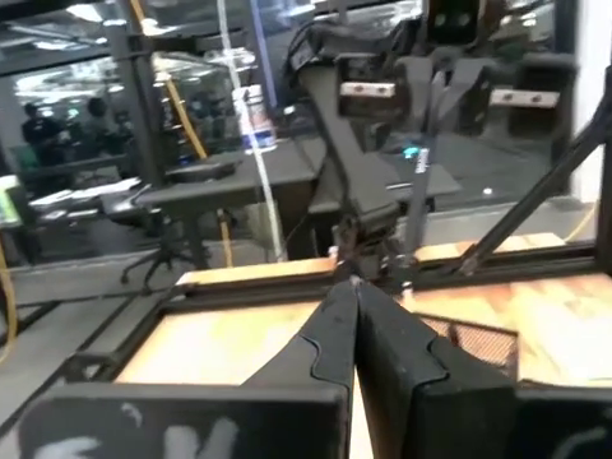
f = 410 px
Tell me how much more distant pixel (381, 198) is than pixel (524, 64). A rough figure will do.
32 centimeters
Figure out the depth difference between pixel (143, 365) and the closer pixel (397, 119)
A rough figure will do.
24 centimeters
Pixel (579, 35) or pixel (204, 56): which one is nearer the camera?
pixel (204, 56)
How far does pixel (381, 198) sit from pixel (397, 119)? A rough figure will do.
29 centimeters
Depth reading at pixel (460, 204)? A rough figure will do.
346 centimeters
